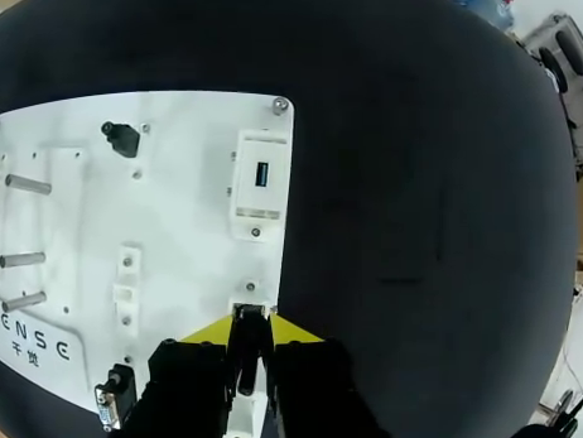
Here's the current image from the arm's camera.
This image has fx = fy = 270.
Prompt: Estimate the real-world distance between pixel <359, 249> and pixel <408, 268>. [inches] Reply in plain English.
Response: The actual distance between pixel <359, 249> and pixel <408, 268> is close to 1.6 inches.

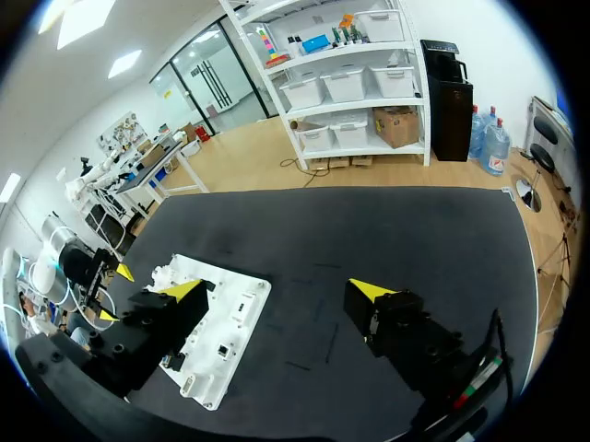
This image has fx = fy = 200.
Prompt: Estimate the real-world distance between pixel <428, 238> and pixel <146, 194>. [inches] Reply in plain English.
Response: The actual distance between pixel <428, 238> and pixel <146, 194> is close to 153.2 inches.

